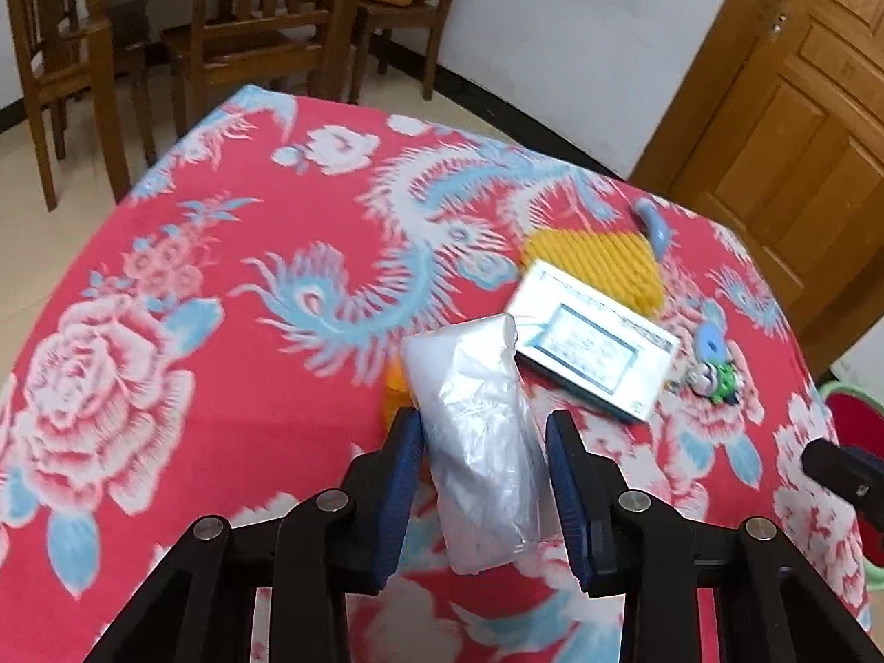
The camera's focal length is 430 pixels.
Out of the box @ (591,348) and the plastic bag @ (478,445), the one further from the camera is the box.
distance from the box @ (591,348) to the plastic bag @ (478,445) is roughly 11.1 centimetres
